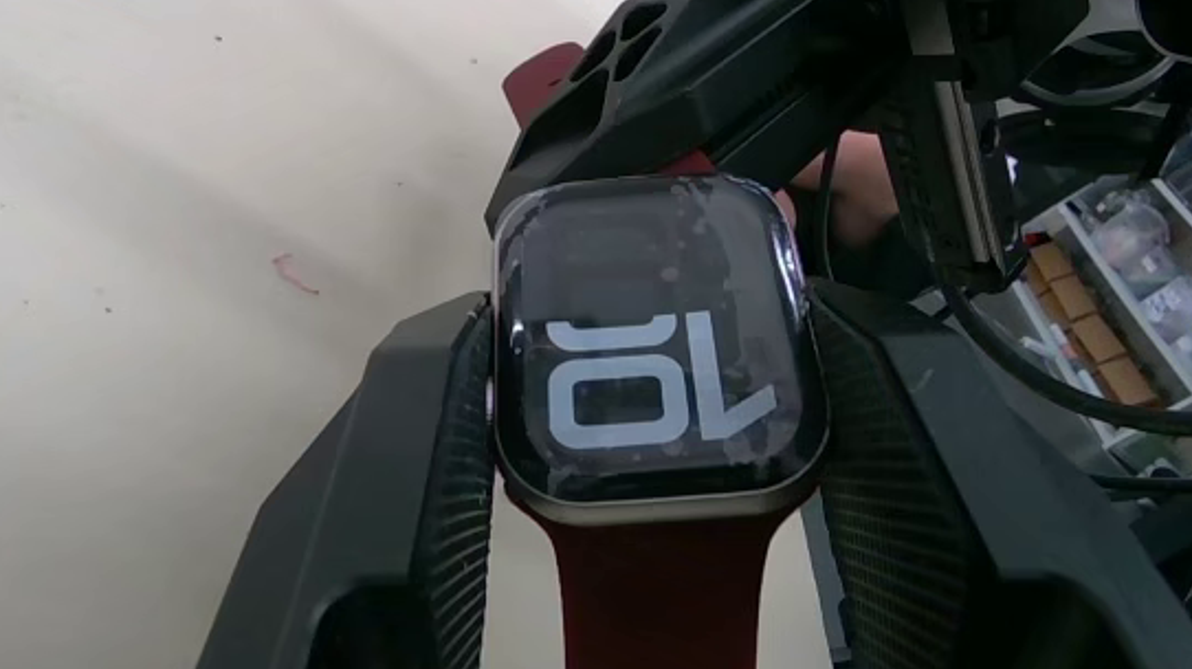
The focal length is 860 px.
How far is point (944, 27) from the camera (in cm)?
12.5
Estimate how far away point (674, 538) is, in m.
0.084
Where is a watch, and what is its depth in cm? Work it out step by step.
Pixel: (658, 375)
Opposite edges: (500, 467), (814, 467)
Span in pixels = 814 − 500 = 314 px
Actual span ≈ 3.0 cm
Distance = focal length × actual span ÷ span in pixels = 860 × 3.0 ÷ 314 = 8.2 cm
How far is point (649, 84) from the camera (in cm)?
10.8
